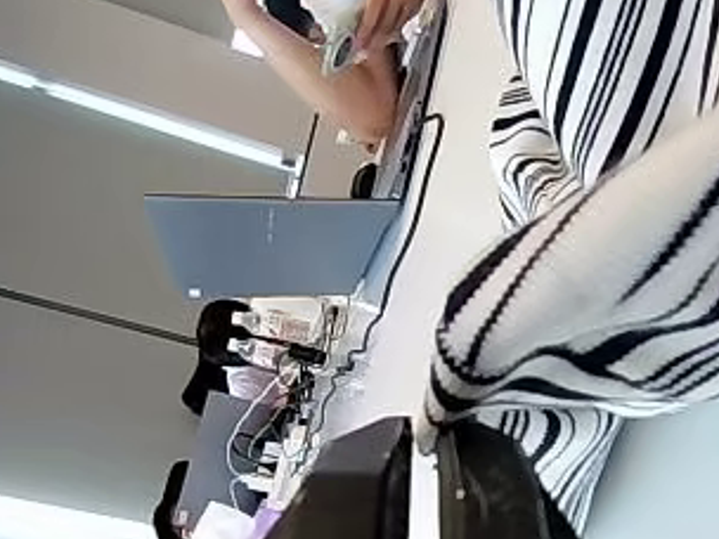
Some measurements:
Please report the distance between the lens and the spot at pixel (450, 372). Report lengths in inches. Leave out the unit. 3.3
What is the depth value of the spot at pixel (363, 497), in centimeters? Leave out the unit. 7.0
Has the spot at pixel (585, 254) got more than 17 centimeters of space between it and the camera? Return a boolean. False
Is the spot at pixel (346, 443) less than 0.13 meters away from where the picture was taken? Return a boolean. True
